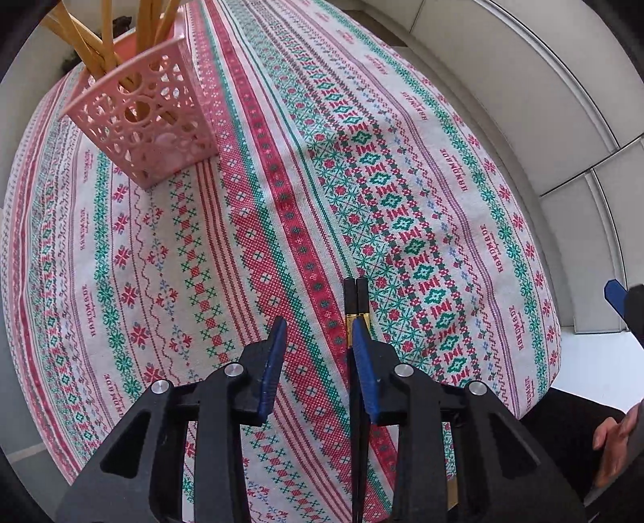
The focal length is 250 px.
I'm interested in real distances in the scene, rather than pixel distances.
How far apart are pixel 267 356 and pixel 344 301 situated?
70 mm

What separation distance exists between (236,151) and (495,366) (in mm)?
260

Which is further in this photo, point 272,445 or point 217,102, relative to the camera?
point 217,102

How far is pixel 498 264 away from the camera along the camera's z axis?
0.539 ft

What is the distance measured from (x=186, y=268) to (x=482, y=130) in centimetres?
90.1

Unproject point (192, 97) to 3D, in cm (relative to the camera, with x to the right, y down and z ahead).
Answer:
(-7.3, -9.4, 10.2)

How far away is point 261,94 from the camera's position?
6.95 inches

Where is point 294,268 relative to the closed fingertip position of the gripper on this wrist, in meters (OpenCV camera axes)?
(-0.016, -0.031, 0.019)

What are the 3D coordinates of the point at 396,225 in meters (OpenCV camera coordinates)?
(0.050, -0.026, 0.163)

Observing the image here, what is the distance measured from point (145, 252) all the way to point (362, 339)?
0.501 ft

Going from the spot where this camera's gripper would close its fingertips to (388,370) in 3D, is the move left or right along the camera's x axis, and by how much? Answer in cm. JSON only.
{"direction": "right", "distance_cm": 2.4}

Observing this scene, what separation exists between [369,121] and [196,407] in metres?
0.210

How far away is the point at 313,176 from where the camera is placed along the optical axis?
0.164 m

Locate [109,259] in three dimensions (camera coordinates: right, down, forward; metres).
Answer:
(-0.162, -0.003, 0.137)

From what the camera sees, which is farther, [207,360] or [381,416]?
[207,360]

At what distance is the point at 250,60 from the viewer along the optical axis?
186 mm

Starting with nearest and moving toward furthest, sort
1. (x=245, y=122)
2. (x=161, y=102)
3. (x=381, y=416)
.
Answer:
1. (x=381, y=416)
2. (x=161, y=102)
3. (x=245, y=122)

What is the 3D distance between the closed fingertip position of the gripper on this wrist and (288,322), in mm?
24

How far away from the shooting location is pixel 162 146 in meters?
0.124

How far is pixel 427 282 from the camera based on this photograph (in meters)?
0.157

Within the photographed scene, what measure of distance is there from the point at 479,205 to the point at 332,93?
0.519 feet

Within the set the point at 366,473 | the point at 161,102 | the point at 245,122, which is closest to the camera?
the point at 161,102

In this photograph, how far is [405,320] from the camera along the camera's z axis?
151mm

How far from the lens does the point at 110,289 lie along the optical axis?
133 mm

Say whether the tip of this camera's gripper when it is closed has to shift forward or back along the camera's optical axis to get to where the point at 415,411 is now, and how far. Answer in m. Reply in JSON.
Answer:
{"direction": "back", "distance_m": 0.070}

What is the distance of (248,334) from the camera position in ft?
0.458
